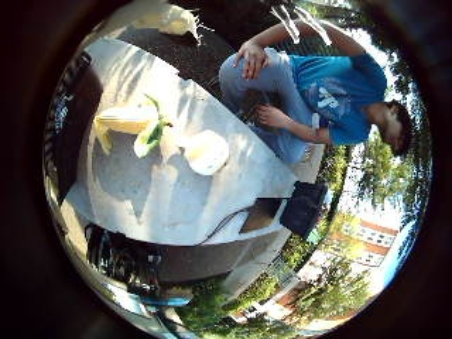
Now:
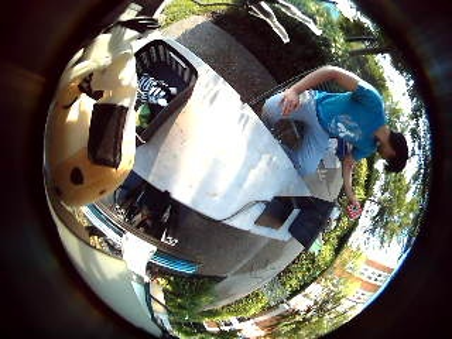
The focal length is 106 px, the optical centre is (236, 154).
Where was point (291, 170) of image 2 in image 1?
[273, 160]
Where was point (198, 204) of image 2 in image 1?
[161, 238]
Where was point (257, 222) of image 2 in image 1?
[243, 230]
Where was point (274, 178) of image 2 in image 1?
[252, 178]
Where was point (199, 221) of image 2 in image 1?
hidden
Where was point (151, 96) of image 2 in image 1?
out of view
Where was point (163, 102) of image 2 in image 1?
out of view
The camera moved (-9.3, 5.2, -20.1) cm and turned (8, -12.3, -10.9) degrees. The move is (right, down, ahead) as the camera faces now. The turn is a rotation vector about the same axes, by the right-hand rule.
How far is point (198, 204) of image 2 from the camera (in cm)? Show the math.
Same point in image 1: (161, 238)
Lens distortion: too large to triangulate
Depth ~ 49.6 cm
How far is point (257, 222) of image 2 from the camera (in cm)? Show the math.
Same point in image 1: (243, 230)
Lens distortion: too large to triangulate
Depth ~ 65.7 cm
